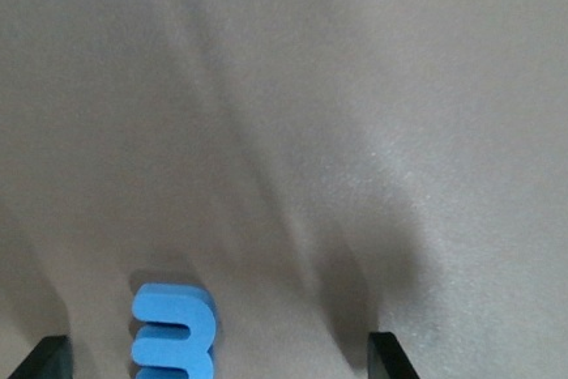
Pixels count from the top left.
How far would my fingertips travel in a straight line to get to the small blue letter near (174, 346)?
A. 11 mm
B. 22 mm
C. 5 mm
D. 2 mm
B. 22 mm
